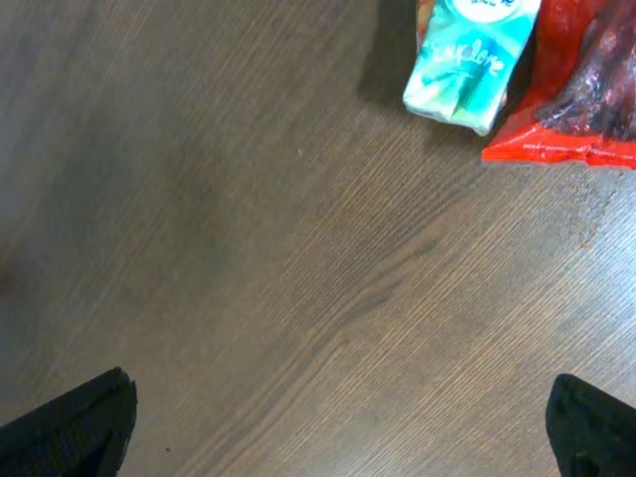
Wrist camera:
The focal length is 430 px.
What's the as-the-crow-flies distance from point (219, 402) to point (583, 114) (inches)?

12.8 in

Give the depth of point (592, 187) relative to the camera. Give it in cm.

26.5 cm

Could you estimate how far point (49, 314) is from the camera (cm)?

39.3 cm

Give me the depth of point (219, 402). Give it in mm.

355 mm

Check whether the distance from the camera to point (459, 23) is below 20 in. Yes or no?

yes

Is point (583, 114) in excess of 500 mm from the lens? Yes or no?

no

